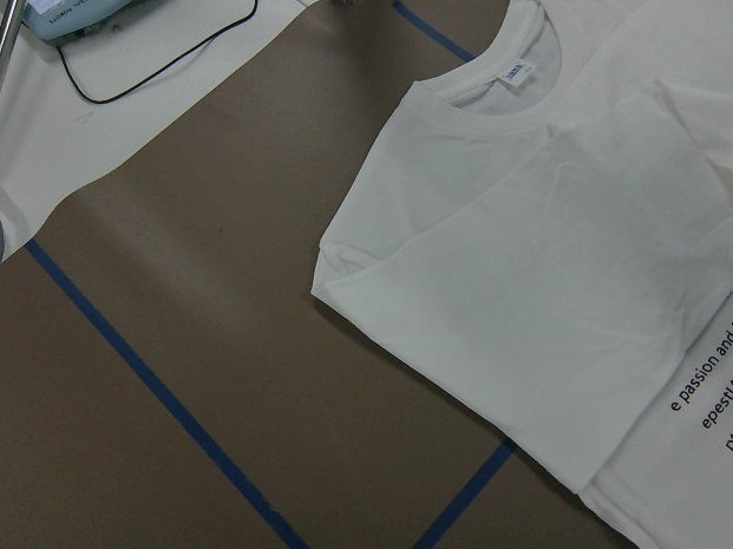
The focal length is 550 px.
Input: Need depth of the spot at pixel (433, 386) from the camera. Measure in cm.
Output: 40.9 cm
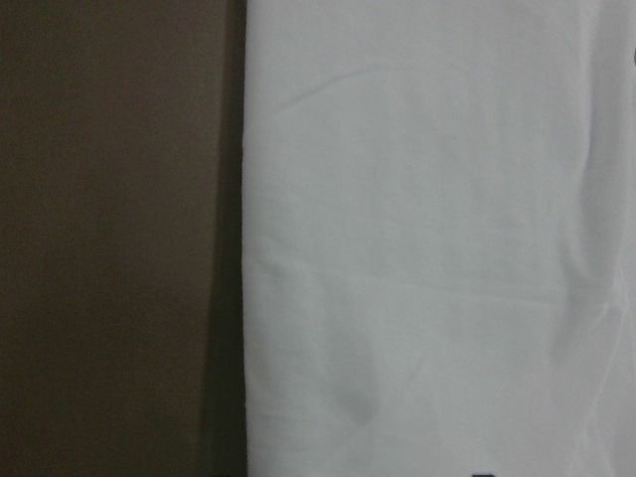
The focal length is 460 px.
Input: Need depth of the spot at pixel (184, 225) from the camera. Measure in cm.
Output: 15.5 cm
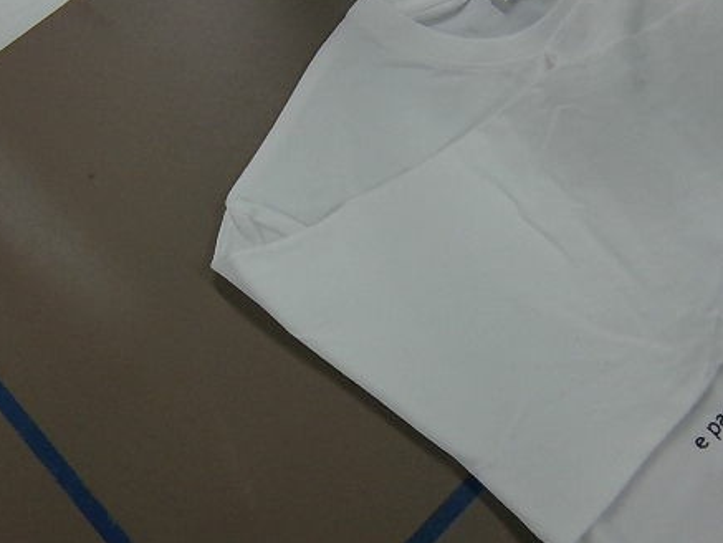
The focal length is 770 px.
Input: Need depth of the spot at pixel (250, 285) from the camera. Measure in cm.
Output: 44.0 cm
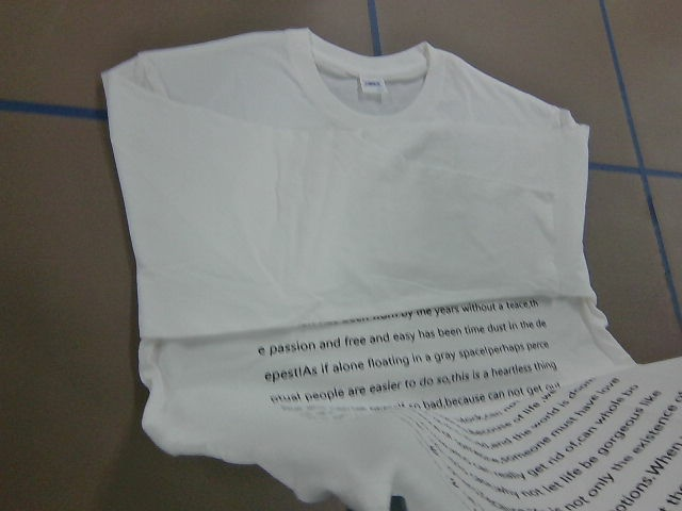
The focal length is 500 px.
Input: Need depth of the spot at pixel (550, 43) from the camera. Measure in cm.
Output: 69.3 cm
